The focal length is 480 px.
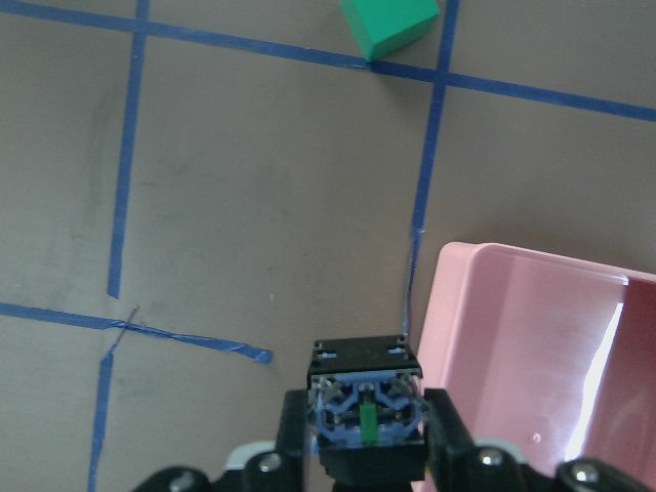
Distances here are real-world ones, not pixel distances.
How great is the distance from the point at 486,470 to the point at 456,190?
296 mm

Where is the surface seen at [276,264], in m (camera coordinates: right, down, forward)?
(-0.043, 0.014, 0.384)

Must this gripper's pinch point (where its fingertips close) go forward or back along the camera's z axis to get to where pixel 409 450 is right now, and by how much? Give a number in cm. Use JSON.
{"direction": "back", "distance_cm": 2.5}

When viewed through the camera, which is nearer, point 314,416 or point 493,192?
point 314,416

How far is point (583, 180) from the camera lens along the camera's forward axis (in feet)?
1.247

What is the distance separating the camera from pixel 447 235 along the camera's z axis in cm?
38.3

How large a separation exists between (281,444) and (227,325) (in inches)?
10.88

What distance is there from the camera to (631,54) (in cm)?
36.8

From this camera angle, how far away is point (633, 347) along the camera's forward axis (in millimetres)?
396

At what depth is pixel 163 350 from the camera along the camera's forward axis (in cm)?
39.1

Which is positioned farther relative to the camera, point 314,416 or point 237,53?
point 237,53

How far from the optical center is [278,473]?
108mm

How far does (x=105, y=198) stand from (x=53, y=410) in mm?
184

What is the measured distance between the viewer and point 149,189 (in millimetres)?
375

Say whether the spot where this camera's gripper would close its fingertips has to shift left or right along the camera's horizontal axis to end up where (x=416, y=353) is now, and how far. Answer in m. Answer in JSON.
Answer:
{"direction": "right", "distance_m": 0.060}

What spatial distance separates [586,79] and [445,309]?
0.709ft

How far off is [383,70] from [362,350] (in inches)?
10.67

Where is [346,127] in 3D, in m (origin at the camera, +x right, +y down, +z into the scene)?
(0.014, -0.094, 0.372)

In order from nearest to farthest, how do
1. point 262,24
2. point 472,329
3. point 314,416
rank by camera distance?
point 314,416 < point 262,24 < point 472,329

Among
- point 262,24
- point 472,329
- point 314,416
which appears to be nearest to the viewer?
point 314,416

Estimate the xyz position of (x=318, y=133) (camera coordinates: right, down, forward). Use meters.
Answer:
(-0.009, -0.089, 0.372)

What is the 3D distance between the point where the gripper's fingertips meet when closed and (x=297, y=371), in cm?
24.2

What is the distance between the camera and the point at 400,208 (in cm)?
38.0

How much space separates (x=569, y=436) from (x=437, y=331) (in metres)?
0.176

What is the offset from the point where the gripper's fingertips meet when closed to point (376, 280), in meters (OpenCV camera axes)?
(0.026, -0.031, 0.226)

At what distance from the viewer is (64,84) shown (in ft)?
1.195
